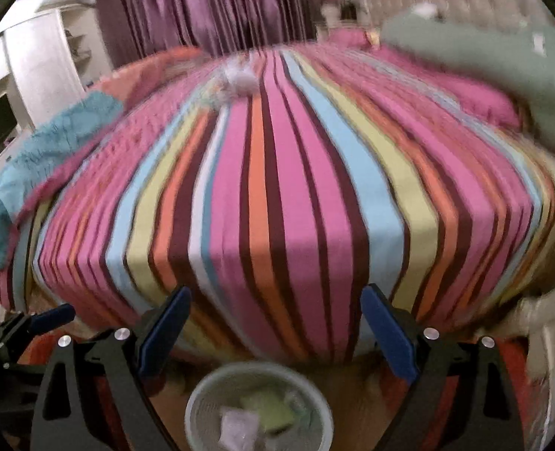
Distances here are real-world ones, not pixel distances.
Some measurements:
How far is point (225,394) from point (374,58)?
106.0 cm

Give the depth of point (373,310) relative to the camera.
9.8 cm

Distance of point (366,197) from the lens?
19.1 cm

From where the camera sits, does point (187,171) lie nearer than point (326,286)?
no

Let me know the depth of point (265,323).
23.7 cm

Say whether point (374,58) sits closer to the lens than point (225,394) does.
no

